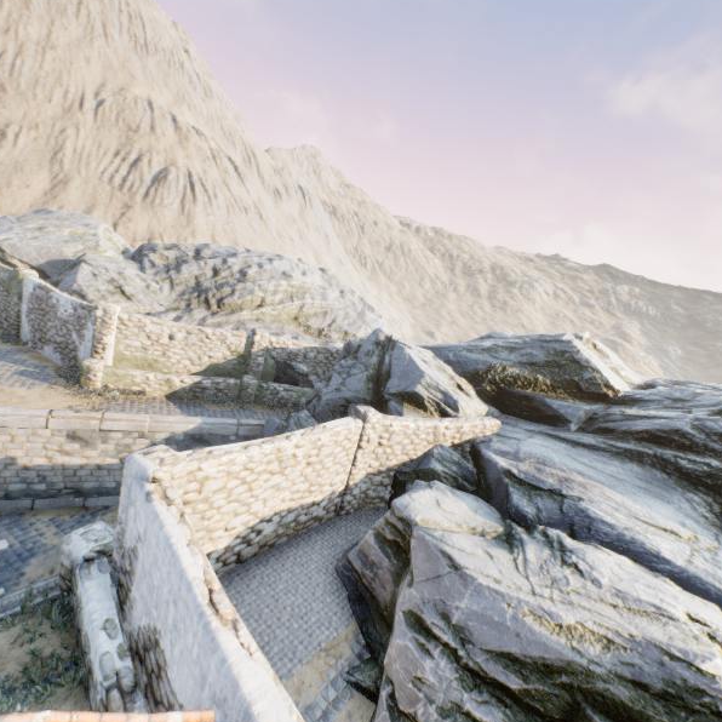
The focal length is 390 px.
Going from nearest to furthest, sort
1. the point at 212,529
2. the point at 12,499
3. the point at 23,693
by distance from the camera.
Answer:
1. the point at 23,693
2. the point at 212,529
3. the point at 12,499

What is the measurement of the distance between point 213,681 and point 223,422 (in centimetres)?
1174

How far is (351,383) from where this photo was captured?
14.9 meters

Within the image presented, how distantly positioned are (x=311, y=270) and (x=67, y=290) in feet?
50.4

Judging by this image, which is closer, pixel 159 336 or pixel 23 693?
pixel 23 693

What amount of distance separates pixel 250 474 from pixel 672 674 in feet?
22.6

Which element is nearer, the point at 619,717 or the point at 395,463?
the point at 619,717

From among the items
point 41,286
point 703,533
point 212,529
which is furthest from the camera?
point 41,286

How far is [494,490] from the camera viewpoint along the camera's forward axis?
11.0 meters

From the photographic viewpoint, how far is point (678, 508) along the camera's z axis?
33.2 feet

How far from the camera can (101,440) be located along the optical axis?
1297 cm

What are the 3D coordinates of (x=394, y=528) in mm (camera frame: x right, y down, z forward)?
(695, 3568, 8158)

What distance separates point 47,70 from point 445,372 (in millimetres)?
66936

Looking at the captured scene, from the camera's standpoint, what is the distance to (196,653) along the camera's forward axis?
13.1 ft

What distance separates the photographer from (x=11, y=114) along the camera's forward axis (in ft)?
144

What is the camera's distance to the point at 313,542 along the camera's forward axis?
32.4 feet

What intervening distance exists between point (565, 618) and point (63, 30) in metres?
83.7

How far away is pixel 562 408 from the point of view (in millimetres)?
15381

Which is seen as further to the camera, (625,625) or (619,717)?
(625,625)

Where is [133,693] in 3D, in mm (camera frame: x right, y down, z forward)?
(-2978, 4355, 4886)

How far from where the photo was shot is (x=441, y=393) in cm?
1418

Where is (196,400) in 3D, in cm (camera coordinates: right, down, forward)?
(-704, 170, 1634)

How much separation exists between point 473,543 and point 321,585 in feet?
11.8
